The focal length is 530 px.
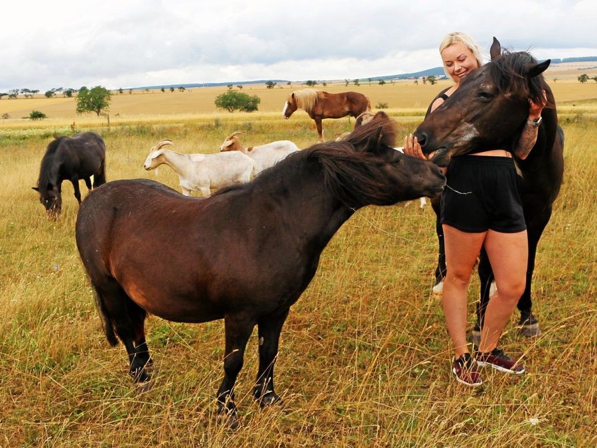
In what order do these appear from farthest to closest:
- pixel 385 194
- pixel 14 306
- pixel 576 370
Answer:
pixel 14 306 > pixel 576 370 > pixel 385 194

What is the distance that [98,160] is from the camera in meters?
11.5

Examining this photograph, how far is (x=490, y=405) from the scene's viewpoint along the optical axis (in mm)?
3355

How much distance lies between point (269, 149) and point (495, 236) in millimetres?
8434

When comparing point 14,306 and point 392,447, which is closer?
point 392,447

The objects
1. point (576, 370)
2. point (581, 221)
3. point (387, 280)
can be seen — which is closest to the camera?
point (576, 370)

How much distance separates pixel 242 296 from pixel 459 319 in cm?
161

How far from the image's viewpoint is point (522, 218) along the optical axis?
11.1 feet

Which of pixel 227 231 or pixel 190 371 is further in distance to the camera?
pixel 190 371

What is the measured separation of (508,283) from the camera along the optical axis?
340 centimetres

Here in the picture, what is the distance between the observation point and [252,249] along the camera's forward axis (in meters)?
2.99

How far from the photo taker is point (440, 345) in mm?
4495

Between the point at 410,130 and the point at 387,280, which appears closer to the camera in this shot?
the point at 387,280

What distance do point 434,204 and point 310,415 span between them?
304 cm

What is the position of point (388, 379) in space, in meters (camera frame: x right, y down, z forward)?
(0.64, 1.11, 3.79)

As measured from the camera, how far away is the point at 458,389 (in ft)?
11.9

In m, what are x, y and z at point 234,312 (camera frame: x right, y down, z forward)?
(-0.36, 0.50, 3.05)

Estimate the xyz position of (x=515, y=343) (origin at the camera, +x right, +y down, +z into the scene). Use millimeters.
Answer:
(1835, 1008, 4465)

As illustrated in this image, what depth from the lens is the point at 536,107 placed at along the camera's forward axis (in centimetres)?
319

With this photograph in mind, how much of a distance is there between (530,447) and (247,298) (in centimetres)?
182

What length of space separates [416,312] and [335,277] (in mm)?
1126

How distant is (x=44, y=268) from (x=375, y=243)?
4.35 m

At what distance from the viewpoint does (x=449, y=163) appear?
3353 millimetres
